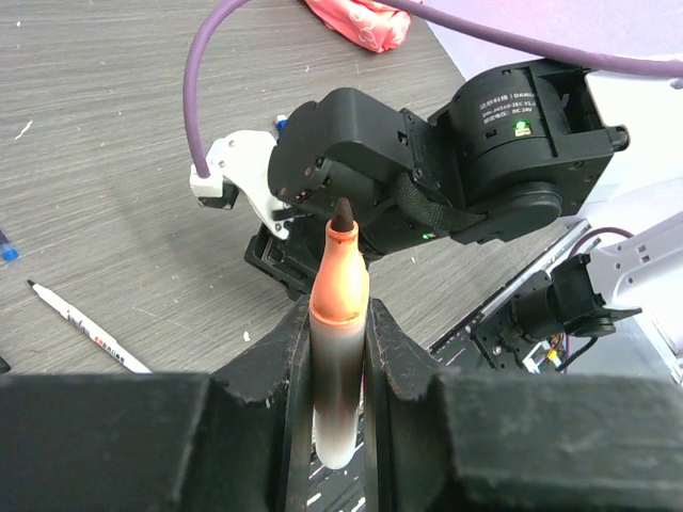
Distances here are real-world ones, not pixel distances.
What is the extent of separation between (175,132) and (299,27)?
10.99 inches

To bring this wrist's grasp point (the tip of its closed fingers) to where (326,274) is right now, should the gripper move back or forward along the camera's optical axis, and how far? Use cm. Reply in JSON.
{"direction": "back", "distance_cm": 4.9}

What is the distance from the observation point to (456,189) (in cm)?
22.8

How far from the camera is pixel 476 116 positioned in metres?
0.22

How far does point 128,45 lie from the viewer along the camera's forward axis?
1.479 ft

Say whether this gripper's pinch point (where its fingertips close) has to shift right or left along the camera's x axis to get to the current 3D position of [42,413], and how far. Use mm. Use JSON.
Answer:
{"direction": "left", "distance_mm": 21}

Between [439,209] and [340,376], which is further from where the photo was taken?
[439,209]

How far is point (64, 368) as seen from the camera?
0.32 metres

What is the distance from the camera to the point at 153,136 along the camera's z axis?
42.3 centimetres

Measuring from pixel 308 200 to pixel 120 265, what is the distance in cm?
23.1

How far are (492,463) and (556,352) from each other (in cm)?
63.0

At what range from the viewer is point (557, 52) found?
0.21m

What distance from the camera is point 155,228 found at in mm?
389

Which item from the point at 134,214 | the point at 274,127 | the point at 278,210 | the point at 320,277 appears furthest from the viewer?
the point at 274,127

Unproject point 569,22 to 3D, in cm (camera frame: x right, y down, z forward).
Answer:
(35.9, -37.1, 65.3)

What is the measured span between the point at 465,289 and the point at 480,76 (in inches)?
14.52

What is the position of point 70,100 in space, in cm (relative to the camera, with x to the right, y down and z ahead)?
(-26.0, -15.1, 39.6)

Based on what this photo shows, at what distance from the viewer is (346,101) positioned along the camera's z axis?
0.654 feet

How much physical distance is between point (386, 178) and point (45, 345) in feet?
0.95

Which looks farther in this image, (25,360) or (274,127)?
(274,127)

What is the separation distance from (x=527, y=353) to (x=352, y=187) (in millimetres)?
442

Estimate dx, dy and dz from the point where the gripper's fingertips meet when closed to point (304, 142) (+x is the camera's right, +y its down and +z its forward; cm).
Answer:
(-1.7, -7.6, 6.3)

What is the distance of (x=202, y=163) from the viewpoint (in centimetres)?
27.3

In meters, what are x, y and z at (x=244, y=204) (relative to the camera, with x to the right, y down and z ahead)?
(-0.103, -0.057, 0.444)

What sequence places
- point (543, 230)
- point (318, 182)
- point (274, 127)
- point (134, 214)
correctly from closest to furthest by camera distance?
point (318, 182)
point (134, 214)
point (274, 127)
point (543, 230)

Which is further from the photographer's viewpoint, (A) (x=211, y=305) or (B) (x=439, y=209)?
(A) (x=211, y=305)

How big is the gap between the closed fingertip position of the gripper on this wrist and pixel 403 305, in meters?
0.35
